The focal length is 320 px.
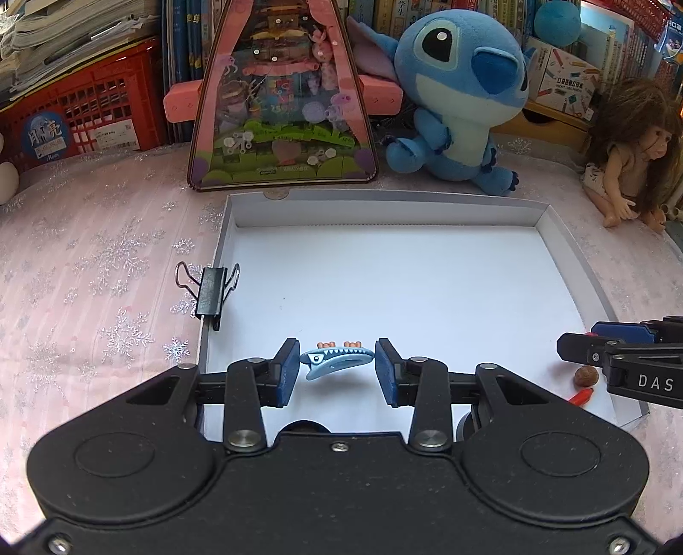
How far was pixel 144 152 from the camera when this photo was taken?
304 mm

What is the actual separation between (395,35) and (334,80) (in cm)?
16.7

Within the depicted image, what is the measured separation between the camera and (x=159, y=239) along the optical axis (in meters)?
0.233

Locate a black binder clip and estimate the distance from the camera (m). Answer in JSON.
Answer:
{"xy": [209, 293], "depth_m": 0.169}

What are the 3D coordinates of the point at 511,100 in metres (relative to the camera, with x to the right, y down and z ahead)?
(0.163, -0.160, 0.239)

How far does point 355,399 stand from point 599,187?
44.9 cm

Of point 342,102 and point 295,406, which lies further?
point 342,102

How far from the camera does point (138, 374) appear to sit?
16.4cm

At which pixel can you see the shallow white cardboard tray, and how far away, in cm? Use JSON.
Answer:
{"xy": [559, 238], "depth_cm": 25.3}

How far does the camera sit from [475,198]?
0.258 metres

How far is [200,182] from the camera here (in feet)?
0.896

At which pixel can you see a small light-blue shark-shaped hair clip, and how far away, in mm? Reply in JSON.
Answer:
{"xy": [335, 362], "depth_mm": 147}

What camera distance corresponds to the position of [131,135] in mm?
297

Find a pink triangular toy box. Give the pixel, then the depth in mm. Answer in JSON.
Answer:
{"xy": [281, 106], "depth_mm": 246}

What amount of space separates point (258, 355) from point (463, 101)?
265 mm

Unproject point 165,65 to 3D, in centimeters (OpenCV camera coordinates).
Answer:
(-19.4, -22.7, 26.2)

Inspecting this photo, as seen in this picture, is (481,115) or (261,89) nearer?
(261,89)

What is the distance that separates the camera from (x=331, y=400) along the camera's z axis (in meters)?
0.171

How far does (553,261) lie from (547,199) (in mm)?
119

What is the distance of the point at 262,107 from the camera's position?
24.3 centimetres

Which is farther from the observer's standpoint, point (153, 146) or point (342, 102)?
point (153, 146)
